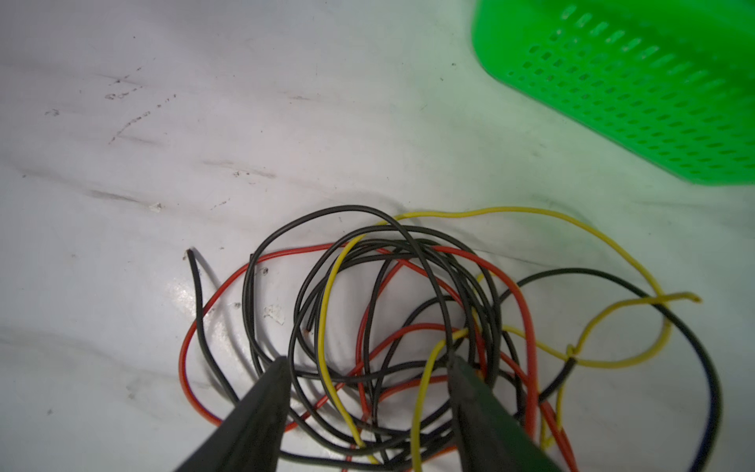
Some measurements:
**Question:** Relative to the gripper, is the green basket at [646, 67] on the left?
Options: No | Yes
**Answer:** No

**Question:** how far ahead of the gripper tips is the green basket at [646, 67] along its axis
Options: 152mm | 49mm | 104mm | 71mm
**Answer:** 71mm

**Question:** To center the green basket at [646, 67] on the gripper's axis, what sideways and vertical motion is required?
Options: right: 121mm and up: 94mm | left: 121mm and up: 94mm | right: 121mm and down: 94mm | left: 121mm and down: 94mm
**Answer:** right: 121mm and up: 94mm

